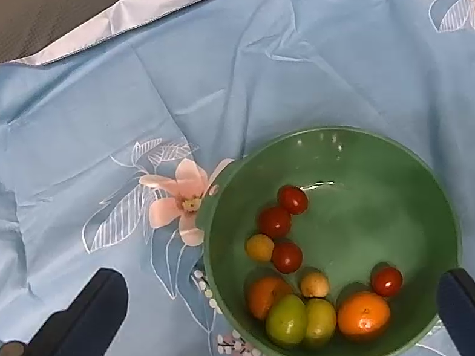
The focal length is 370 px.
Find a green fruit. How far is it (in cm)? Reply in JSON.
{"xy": [286, 321], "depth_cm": 26.7}
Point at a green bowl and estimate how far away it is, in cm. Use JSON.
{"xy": [377, 203], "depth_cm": 36.1}
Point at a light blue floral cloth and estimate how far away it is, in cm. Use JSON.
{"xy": [394, 21], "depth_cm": 52.9}
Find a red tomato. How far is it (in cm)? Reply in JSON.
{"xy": [293, 198], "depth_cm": 35.7}
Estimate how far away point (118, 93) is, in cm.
45.9
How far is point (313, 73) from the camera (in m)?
0.47
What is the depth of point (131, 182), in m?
0.36
